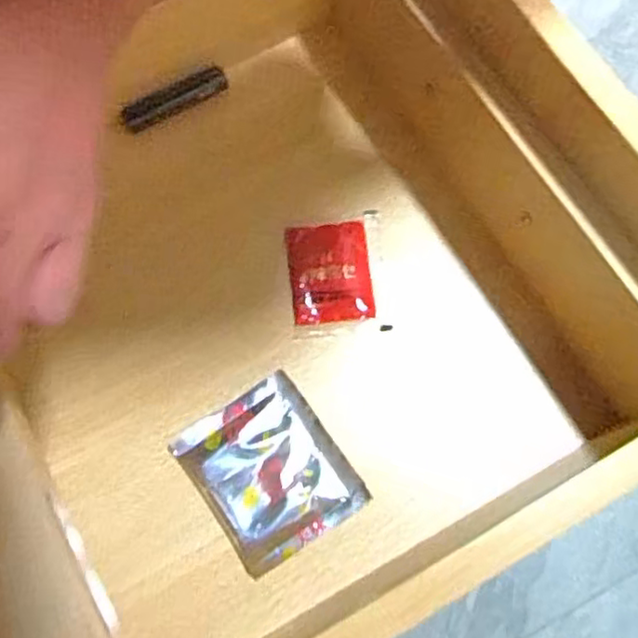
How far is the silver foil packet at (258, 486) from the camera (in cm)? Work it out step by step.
Edges: (228, 403), (315, 539)
True size ≈ 9.1 cm
Apparent size = sqrt((315 - 228)^2 + (539 - 403)^2) = 161 px
Focal length ≈ 670 px
Depth = focal length * true size / apparent size = 670 * 9.1 / 161 = 37.9 cm
